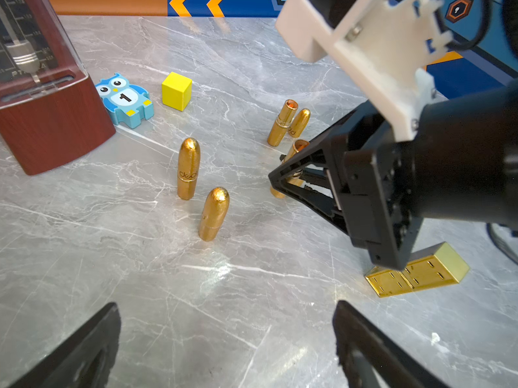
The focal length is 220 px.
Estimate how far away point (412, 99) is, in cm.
10.3
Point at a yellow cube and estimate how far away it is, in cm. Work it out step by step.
Pixel: (176, 91)
Opposite edges: (170, 106), (182, 76)
Apparent size = sqrt((182 - 170)^2 + (106 - 76)^2) = 32 px
Real size ≈ 4.0 cm
Distance from the camera = focal length * real size / apparent size = 220 * 4.0 / 32 = 27.5 cm
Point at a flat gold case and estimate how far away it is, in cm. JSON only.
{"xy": [417, 271], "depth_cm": 18.3}
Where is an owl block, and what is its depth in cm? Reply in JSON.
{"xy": [124, 98], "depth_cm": 26.1}
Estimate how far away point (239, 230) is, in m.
0.23
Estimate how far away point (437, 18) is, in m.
0.09
